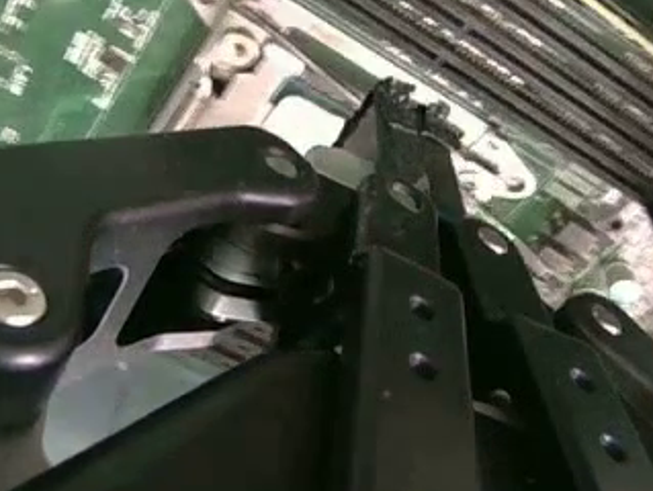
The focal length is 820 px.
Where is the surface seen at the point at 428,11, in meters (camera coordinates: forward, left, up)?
(0.184, -0.024, 0.054)

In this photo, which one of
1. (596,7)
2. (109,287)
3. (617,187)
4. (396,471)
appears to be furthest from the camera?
(617,187)

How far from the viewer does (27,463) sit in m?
0.070

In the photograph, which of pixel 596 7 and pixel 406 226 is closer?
pixel 406 226

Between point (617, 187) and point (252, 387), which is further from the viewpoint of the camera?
point (617, 187)

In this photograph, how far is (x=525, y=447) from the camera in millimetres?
89

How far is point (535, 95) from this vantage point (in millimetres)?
199

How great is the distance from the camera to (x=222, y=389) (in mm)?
79

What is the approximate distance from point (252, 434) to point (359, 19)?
5.21 inches

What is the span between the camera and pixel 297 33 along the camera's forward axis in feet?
0.621

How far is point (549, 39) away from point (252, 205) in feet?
0.368

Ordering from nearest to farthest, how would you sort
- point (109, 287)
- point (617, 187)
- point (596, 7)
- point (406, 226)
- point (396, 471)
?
1. point (396, 471)
2. point (109, 287)
3. point (406, 226)
4. point (596, 7)
5. point (617, 187)

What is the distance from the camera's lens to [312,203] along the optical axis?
10.9 centimetres

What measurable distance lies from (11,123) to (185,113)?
0.167ft

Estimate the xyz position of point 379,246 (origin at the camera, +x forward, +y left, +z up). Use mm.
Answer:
(99, -7, 0)

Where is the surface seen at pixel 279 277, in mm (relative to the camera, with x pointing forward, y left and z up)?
(111, 6, -4)

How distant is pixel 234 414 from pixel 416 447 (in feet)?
0.056

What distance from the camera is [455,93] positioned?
19.9 cm

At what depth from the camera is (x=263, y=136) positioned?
113 millimetres

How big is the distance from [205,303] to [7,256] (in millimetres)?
36

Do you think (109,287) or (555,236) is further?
(555,236)

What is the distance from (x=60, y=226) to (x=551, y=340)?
0.191 ft

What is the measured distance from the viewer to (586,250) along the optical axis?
0.222m
